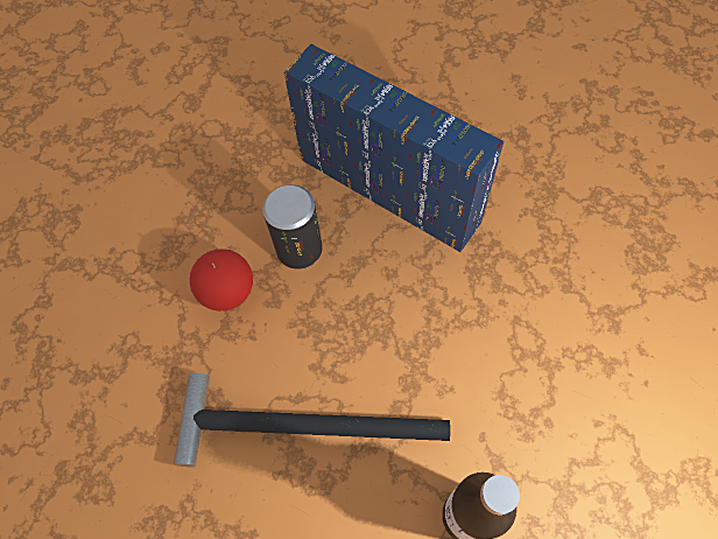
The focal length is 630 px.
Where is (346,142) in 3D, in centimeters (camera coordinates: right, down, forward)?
(-1.6, -16.9, 83.4)

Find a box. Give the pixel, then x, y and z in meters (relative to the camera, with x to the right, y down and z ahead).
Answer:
(392, 146), at (0.041, -0.152, 0.773)

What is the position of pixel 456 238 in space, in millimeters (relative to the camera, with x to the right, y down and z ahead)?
(133, -43, 859)

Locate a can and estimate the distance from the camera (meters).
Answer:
(293, 225), 0.774 meters

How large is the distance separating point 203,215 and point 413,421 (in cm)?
42.8

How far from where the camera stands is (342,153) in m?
0.86

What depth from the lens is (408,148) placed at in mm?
755

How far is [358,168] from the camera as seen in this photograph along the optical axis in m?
0.87

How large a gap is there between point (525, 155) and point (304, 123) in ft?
1.11

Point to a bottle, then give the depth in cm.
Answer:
[480, 508], 55.8 cm

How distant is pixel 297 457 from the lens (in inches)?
30.41

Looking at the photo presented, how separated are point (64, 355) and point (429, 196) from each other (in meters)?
0.53

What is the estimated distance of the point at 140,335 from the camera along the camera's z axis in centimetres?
84.8

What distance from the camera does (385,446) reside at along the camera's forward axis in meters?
0.78

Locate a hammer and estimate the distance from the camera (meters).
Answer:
(288, 424), 0.765 meters

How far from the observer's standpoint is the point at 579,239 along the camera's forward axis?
887 mm

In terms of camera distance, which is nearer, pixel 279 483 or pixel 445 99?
pixel 279 483

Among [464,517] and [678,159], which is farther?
[678,159]

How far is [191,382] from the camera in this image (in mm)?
791

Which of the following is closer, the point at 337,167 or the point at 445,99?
the point at 337,167

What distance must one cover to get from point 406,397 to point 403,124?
338mm
